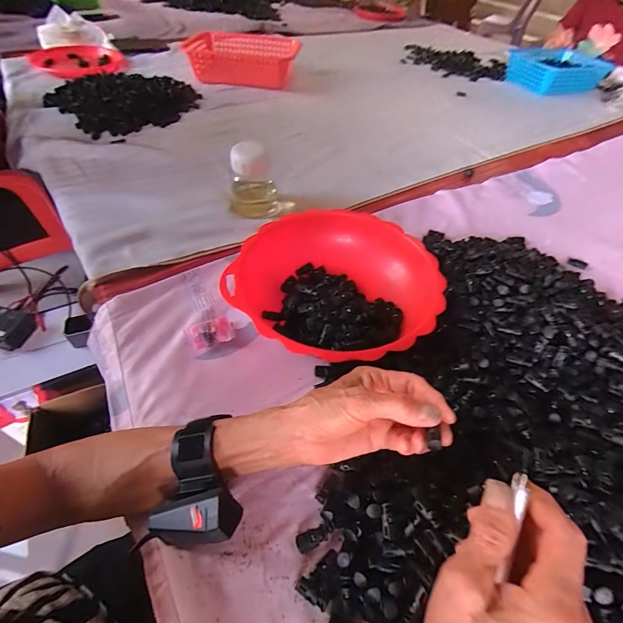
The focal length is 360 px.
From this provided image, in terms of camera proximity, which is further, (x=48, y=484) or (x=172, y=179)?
(x=172, y=179)

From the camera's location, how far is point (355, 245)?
0.493 metres

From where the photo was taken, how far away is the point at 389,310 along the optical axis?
471 mm

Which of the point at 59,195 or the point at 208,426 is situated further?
the point at 59,195

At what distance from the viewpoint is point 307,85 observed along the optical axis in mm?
999

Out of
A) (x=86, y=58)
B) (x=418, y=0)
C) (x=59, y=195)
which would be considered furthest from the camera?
(x=418, y=0)

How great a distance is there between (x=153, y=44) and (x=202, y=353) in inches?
46.04

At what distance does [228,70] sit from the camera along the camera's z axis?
3.233 feet

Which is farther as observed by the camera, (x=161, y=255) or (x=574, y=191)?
(x=574, y=191)

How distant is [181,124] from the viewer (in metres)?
0.806

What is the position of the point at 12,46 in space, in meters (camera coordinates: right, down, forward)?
(-0.876, -0.774, 1.061)

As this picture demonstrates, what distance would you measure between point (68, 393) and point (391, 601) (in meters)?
0.708

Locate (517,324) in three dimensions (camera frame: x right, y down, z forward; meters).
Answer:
(0.240, 0.015, 0.422)

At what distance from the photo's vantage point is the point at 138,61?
3.388 ft

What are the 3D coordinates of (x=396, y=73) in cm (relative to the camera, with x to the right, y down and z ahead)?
(26.8, -75.1, 114.5)

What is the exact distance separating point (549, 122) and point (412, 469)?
1.123m

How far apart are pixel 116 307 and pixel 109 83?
2.100 ft

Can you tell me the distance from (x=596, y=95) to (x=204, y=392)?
4.720 ft

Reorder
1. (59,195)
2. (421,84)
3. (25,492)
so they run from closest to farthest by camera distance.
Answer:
(25,492)
(59,195)
(421,84)

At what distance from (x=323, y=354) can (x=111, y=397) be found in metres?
0.247

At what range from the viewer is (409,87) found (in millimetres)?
1094

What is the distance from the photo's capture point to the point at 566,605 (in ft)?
0.580

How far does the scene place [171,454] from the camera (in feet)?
1.013
